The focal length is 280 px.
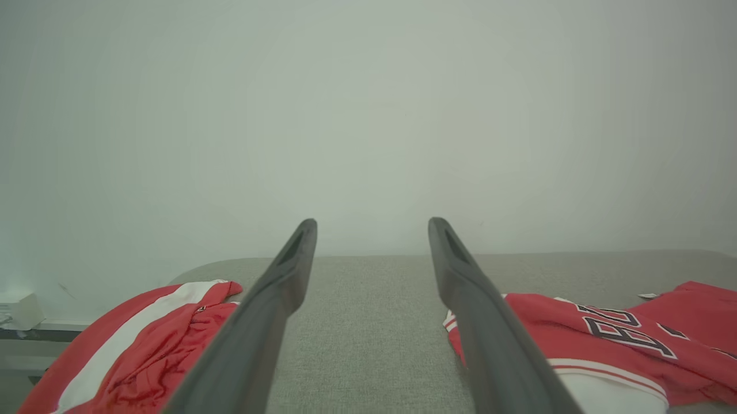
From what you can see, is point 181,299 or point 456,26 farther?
point 456,26

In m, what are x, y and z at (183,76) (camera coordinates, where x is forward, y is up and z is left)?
(0.535, 0.286, 0.367)

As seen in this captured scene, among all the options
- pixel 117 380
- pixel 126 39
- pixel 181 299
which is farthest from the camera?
pixel 126 39

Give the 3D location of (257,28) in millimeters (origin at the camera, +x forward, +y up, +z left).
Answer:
(517, 366, 213)

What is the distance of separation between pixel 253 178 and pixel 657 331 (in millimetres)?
665

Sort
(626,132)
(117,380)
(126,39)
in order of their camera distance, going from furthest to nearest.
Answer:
(626,132) → (126,39) → (117,380)

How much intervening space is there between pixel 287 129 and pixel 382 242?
322mm

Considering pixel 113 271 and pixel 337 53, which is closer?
pixel 337 53

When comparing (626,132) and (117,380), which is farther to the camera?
(626,132)

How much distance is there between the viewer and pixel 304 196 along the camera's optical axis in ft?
2.015

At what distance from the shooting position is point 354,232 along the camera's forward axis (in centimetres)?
64.2

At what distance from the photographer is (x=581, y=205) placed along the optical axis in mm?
635

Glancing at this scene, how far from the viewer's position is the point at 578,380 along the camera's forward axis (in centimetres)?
21.8

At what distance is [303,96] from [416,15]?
0.874ft

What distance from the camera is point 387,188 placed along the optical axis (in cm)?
61.4

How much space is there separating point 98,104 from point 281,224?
447 mm

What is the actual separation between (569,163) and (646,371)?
505 millimetres

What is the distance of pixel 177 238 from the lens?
63.3 centimetres

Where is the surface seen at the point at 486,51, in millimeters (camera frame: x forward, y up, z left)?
(539, 335, -232)

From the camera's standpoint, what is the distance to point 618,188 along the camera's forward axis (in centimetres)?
62.5

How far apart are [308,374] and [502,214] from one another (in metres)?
0.549

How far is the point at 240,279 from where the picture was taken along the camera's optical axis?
0.433 meters

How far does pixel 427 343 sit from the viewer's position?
292mm
